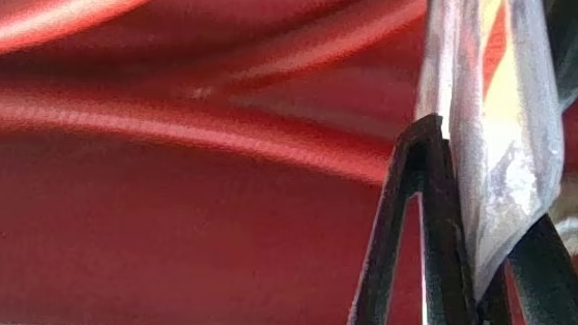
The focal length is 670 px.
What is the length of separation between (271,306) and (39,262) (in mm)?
114

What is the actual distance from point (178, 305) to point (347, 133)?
0.121 m

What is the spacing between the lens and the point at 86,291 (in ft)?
1.137

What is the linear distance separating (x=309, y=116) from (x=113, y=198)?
0.109m

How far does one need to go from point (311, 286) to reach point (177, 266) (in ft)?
0.229

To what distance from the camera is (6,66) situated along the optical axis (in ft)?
1.048

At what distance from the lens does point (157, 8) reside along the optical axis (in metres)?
0.349

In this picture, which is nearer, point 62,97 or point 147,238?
point 62,97

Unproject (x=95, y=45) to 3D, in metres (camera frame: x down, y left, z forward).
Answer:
(-0.059, 0.094, 0.358)

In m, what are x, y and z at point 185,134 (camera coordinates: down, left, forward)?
(-0.013, 0.045, 0.321)

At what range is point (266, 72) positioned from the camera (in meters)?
0.347

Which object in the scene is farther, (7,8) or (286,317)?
(286,317)

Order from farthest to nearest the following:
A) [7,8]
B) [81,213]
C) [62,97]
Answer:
[81,213], [62,97], [7,8]

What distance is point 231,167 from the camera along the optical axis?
0.386m

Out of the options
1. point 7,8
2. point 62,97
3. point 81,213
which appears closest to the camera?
point 7,8

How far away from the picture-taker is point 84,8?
0.215m

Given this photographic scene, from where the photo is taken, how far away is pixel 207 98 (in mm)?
326

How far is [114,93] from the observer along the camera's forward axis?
0.314 m

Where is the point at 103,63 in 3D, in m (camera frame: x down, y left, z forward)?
(-0.050, 0.092, 0.361)

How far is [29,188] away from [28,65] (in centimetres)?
6.6

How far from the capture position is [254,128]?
32.5 cm

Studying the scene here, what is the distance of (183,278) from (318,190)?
0.088 metres
